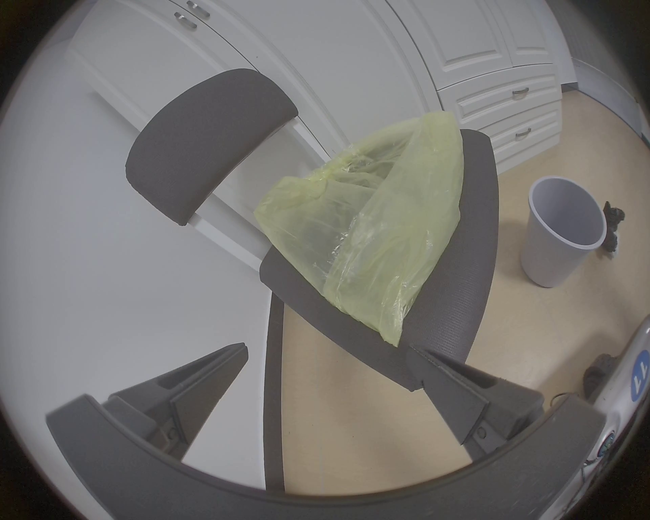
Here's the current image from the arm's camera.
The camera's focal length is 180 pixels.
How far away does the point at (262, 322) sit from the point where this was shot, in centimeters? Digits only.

77.0

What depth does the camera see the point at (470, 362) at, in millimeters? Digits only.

346

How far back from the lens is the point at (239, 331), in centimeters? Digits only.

64.9

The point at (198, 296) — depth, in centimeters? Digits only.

56.8

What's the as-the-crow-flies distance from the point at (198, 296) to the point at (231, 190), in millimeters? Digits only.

409

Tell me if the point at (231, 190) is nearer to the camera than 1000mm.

Yes

